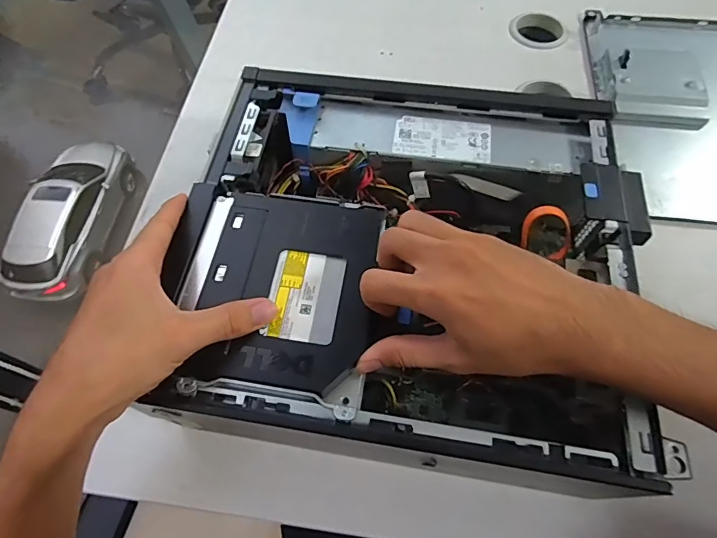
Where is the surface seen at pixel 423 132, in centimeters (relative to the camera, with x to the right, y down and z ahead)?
(5.3, -11.3, 37.8)

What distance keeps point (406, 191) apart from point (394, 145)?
39 mm

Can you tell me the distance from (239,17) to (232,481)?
539 millimetres

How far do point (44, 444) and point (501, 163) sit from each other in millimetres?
346

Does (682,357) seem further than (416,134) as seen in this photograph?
No

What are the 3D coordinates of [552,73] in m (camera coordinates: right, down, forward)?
(0.217, -0.219, 0.518)

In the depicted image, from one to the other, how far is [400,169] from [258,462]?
25.2 cm

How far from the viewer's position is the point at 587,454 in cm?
25.6

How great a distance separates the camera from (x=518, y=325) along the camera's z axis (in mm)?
242

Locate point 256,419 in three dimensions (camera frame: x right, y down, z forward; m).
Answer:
(-0.059, 0.087, 0.262)

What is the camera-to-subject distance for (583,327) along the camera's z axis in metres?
0.239

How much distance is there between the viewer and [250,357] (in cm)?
27.7

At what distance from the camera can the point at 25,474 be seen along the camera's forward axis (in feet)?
0.691

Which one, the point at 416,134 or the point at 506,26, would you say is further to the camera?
the point at 506,26

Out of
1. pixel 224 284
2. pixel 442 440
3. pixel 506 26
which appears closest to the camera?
pixel 442 440

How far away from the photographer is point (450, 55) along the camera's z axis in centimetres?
55.6

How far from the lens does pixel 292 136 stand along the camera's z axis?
1.232 feet

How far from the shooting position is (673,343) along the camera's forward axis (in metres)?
0.239

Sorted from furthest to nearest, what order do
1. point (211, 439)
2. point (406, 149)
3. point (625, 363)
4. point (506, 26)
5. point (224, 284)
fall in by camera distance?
point (506, 26)
point (406, 149)
point (211, 439)
point (224, 284)
point (625, 363)

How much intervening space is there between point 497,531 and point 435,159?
0.888 ft

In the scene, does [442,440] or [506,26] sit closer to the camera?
[442,440]

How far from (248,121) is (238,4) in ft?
1.053

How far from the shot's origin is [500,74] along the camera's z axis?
525 mm
